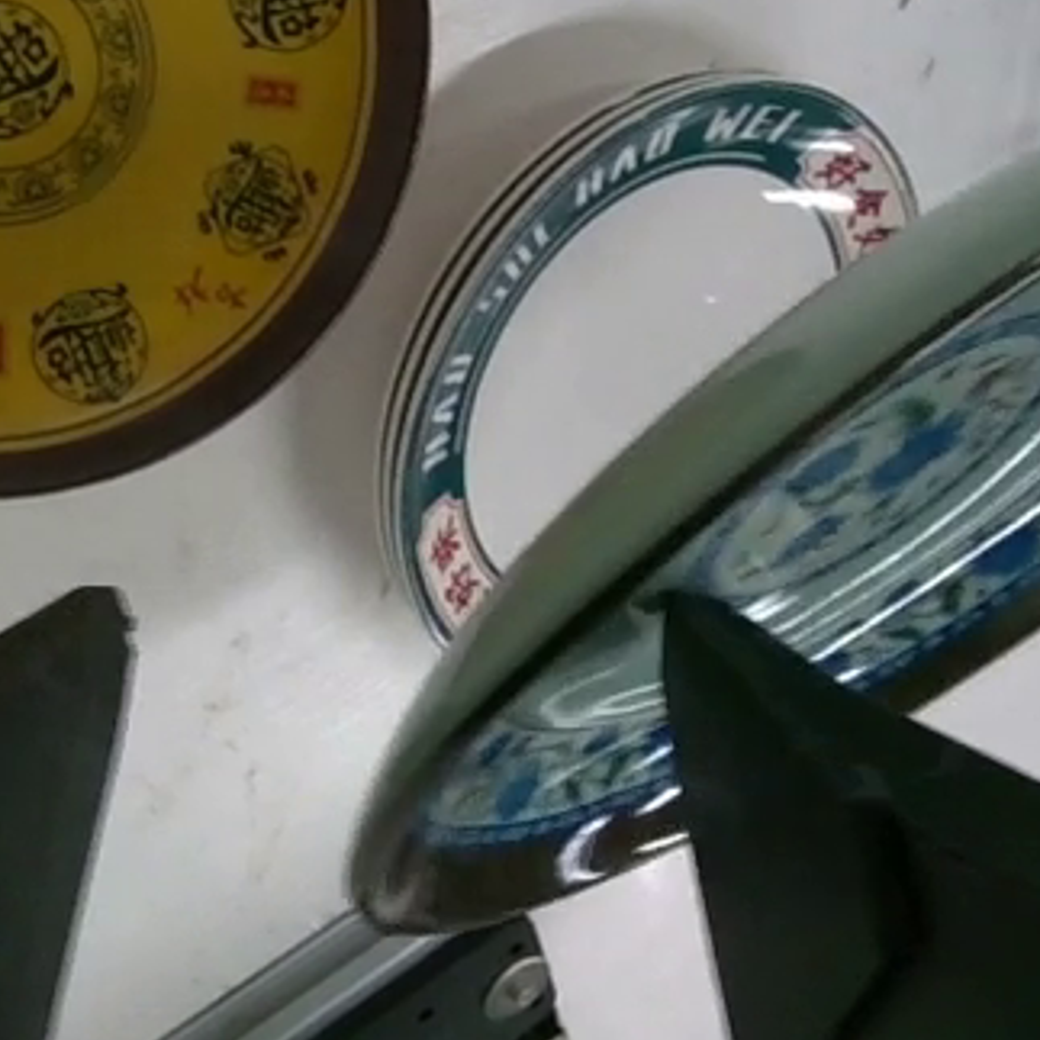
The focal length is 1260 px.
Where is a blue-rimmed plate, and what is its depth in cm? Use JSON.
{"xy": [700, 210], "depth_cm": 32.6}
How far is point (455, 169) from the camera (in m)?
0.30
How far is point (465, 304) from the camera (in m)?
0.28
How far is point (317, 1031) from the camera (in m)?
0.43
